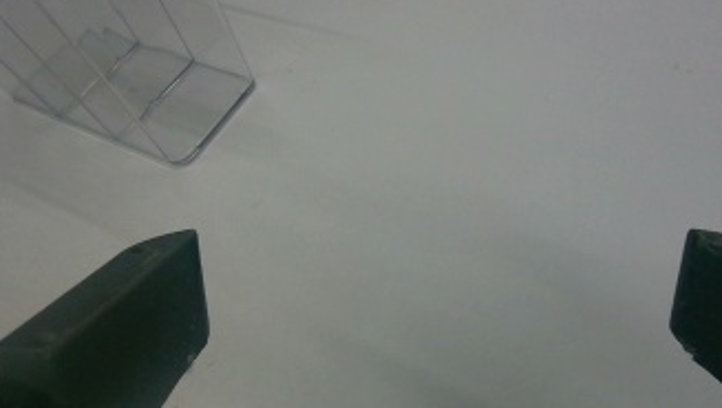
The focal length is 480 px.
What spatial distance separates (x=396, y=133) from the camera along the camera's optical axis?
20.8 centimetres

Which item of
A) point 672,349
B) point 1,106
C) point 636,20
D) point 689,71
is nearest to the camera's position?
point 672,349

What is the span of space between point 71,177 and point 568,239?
0.22 metres

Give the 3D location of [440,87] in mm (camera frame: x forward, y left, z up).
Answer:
(219, -37, 53)

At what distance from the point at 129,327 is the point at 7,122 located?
0.792ft

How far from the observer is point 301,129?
0.22m

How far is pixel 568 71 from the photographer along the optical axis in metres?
0.21

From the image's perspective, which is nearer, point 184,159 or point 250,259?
point 250,259

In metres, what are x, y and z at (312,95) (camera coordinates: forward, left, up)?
(0.230, 0.022, 0.051)

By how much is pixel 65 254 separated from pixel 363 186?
126 millimetres

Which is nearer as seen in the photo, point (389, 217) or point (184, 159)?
point (389, 217)

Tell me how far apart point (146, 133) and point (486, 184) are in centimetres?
14.7

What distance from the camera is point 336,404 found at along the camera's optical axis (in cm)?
15.3

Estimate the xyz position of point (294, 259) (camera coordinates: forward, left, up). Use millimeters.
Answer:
(184, 25, -21)

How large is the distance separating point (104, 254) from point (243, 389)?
8.6 centimetres

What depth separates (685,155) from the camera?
0.18 meters

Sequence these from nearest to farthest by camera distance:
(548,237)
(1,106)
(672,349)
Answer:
(672,349), (548,237), (1,106)

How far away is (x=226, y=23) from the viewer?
21.7cm

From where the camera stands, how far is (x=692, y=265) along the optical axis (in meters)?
0.08

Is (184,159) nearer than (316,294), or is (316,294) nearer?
(316,294)

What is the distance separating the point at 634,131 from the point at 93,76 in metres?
0.21

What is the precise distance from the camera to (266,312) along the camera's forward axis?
174 mm

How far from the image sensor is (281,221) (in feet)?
0.64
